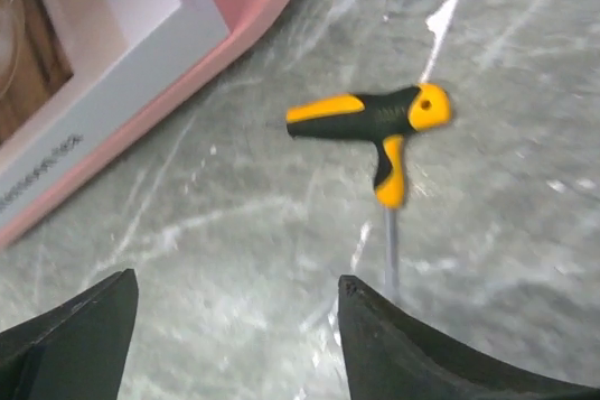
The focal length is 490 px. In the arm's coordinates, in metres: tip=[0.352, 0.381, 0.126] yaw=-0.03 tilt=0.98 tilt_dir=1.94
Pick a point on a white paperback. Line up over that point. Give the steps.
White paperback: pixel (27, 47)
Where the gripper would land: (352, 260)
Error right in the image ≈ -0.146 m
Error up in the image ≈ 0.110 m
Image right, in the arm's axes = (cos(yaw), sin(yaw)) = (cos(-0.03), sin(-0.03)) = (1.000, -0.030)
Image up, in the arm's axes = (-sin(yaw), cos(yaw)) = (0.030, 1.000)
Move = error right × image right + error up × image up = -0.146 × (1.000, -0.030) + 0.110 × (0.030, 1.000) = (-0.143, 0.114) m
Goal = tip + move = (0.352, 0.381) + (-0.143, 0.114) = (0.209, 0.495) m
Length of the move = √((-0.143)² + 0.114²) = 0.183 m
Lined up to begin with (within 0.02 m)? 0.183 ≥ 0.02, so no
